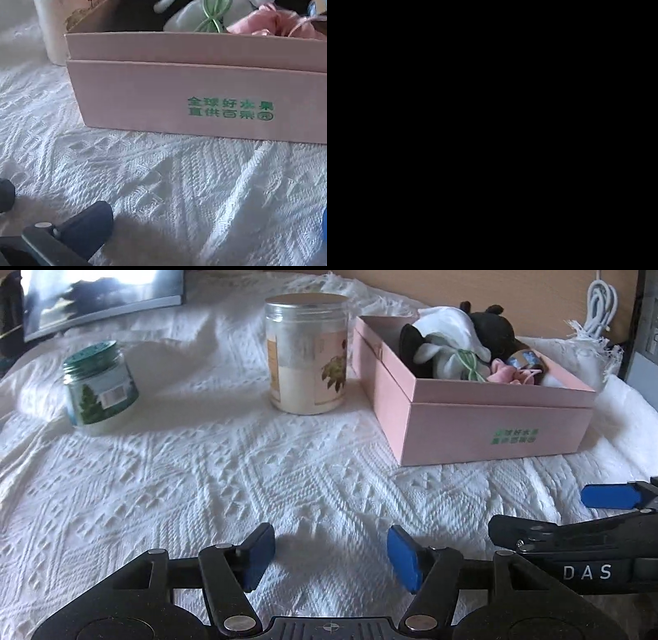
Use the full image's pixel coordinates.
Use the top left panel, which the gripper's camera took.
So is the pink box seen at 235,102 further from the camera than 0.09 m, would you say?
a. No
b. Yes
b.
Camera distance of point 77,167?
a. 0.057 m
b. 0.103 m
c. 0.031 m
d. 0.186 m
d.
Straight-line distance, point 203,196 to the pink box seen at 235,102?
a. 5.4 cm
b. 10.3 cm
a.
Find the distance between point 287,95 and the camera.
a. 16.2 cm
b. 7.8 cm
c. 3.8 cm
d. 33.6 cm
a.
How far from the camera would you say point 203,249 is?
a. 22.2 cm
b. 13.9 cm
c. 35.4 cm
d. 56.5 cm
b.
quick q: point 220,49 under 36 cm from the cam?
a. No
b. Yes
b.
